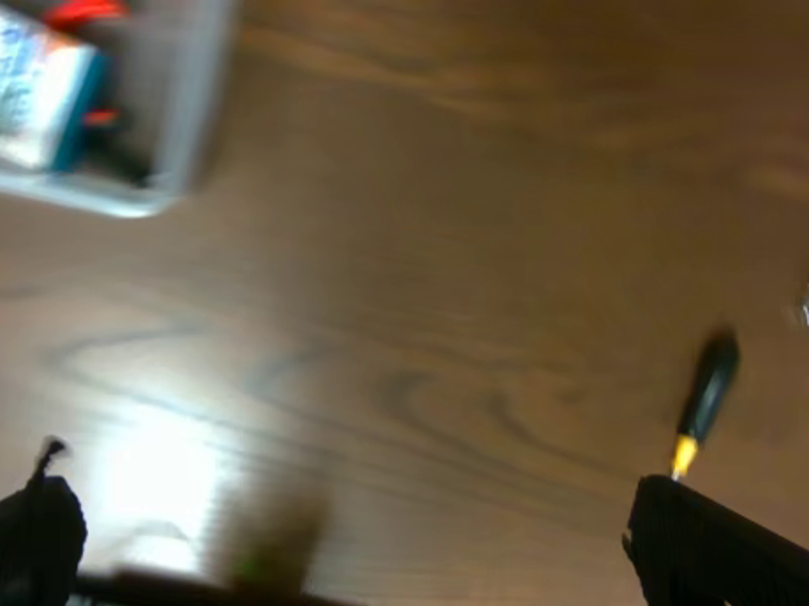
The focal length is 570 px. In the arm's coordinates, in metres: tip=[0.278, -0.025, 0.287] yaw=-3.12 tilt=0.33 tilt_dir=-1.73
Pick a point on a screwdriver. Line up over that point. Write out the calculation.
Screwdriver: pixel (718, 363)
Where the gripper would land: (326, 319)
Error right in the picture ≈ 0.271 m
Error up in the picture ≈ -0.030 m
Picture right, in the arm's axes = (cos(yaw), sin(yaw)) = (cos(-3.12), sin(-3.12)) = (-1.000, -0.022)
Picture up, in the arm's axes = (-sin(yaw), cos(yaw)) = (0.022, -1.000)
Move = error right × picture right + error up × picture up = 0.271 × (-1.000, -0.022) + (-0.030) × (0.022, -1.000) = (-0.272, 0.024) m
Target = tip + move = (0.278, -0.025) + (-0.272, 0.024) = (0.006, -0.001) m
Length of the move = √((-0.272)² + 0.024²) = 0.273 m
Lined up to begin with (within 0.02 m)? 0.273 ≥ 0.02, so no
